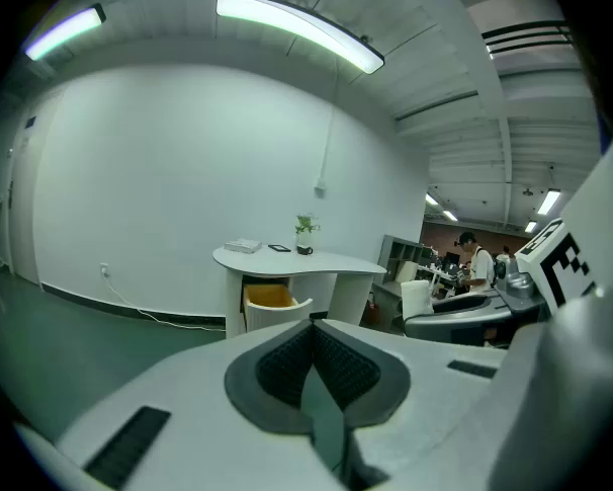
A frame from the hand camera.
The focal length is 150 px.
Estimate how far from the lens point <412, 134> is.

Depth: 159.1 centimeters.

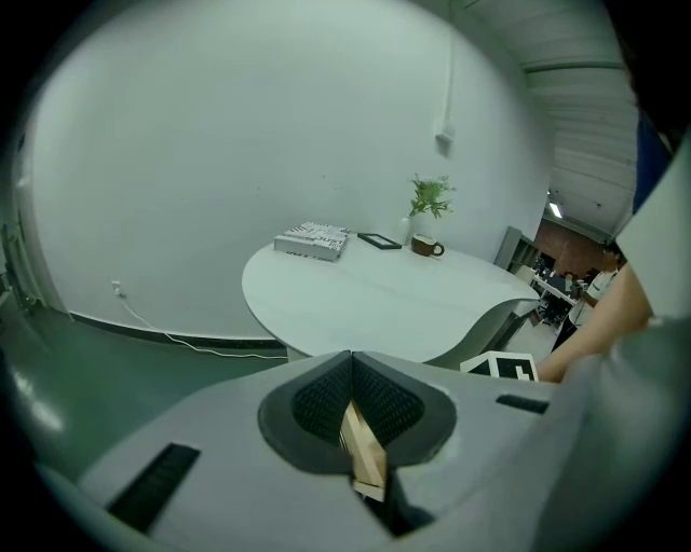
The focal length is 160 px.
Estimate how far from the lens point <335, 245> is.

Depth: 40.5 centimeters.

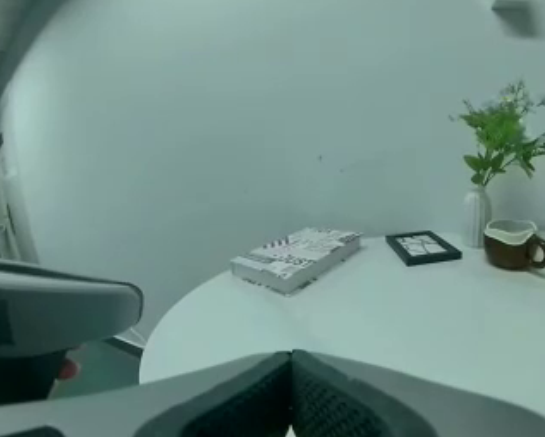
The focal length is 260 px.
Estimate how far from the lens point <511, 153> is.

Depth: 36.5 centimeters.

